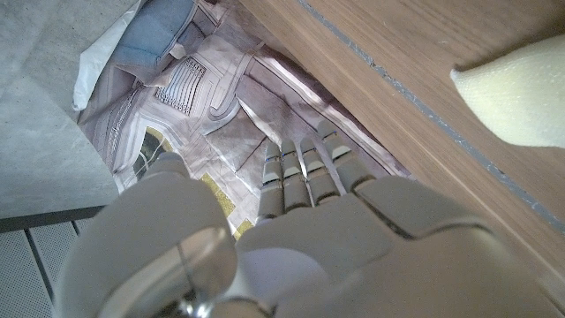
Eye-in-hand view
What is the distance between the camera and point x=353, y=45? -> About 298 mm
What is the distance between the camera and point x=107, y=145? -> About 807 mm
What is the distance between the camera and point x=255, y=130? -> About 640 mm
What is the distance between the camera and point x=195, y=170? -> About 642 mm
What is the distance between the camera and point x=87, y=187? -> About 1243 mm
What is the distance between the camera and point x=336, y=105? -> About 566 mm
